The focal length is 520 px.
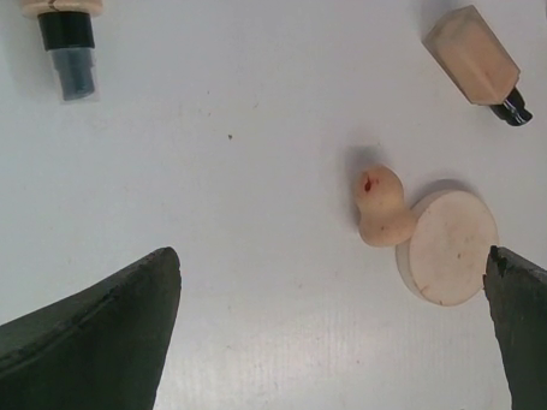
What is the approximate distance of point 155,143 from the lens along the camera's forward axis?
303 millimetres

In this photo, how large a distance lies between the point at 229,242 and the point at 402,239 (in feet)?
0.371

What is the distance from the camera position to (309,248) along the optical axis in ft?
1.133

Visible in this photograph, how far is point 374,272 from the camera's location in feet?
1.200

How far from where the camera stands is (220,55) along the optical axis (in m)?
0.310

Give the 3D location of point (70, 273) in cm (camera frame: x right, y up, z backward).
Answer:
(-10.9, -3.7, -29.6)

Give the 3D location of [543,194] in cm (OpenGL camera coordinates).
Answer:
(23.3, 0.9, -41.8)

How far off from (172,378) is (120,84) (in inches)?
6.86

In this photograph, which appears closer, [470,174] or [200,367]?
[200,367]

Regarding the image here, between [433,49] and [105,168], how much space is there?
0.232 metres

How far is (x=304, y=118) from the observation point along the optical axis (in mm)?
333

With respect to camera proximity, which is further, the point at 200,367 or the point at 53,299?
the point at 200,367

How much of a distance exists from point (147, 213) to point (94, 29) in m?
0.103

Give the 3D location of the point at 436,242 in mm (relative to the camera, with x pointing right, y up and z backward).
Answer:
(120, -27, -368)

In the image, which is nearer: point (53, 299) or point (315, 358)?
point (53, 299)

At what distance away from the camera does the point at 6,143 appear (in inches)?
10.95

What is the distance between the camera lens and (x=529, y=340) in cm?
10.7

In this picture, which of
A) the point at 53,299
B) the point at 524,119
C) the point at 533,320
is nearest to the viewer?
the point at 533,320

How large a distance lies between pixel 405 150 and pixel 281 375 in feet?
0.584

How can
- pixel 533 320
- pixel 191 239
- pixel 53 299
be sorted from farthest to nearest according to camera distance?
pixel 191 239
pixel 53 299
pixel 533 320

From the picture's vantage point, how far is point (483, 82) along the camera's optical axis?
1.140 feet

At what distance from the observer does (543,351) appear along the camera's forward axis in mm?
101

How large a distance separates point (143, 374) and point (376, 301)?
26.8 cm
